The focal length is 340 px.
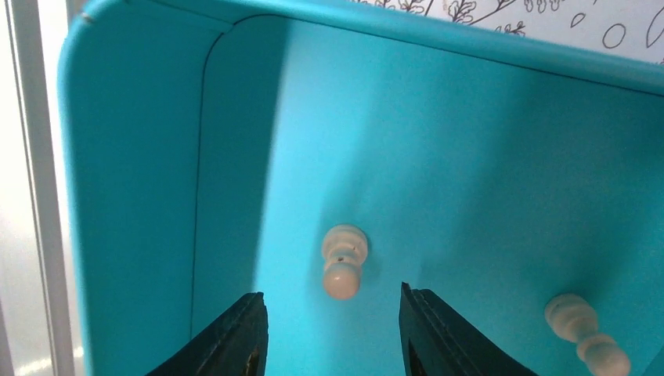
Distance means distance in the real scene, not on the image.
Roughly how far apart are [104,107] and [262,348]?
69 mm

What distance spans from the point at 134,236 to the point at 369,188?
0.233ft

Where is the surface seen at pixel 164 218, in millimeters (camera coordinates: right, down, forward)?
(-50, 8, 100)

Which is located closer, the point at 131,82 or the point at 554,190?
the point at 131,82

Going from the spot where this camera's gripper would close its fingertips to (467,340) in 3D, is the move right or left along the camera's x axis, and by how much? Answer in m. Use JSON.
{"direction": "right", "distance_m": 0.024}

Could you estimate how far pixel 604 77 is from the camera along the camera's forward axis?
3.75 inches

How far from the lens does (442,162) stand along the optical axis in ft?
0.36

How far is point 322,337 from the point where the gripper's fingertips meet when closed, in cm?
5.3

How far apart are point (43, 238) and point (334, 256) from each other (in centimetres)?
11.8

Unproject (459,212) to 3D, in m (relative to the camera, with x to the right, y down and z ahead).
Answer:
(0.043, 0.007, 0.116)

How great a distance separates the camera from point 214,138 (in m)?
0.11

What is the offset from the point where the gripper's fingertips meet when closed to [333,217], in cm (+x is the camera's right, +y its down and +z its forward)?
(-0.2, -2.5, 2.5)

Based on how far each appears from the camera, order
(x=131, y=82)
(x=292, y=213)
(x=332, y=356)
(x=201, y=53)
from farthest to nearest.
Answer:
1. (x=332, y=356)
2. (x=292, y=213)
3. (x=201, y=53)
4. (x=131, y=82)

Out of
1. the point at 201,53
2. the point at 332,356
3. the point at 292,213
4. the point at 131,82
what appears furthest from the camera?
the point at 332,356

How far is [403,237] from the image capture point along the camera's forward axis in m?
0.12

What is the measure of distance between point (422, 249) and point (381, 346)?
0.160 ft

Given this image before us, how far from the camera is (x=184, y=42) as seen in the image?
0.08 meters

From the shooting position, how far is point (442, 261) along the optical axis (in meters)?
0.12

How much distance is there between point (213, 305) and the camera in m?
0.14

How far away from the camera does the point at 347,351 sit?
14.2 cm

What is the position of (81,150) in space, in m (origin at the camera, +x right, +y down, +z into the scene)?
(-0.046, -0.007, 0.061)

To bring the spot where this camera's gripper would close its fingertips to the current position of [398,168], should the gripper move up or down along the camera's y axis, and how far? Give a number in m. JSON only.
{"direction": "up", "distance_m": 0.042}

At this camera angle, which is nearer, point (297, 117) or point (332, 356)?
point (297, 117)

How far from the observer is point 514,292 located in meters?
0.12

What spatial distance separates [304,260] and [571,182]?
9.5cm

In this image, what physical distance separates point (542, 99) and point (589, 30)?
0.02 m

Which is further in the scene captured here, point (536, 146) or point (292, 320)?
point (292, 320)
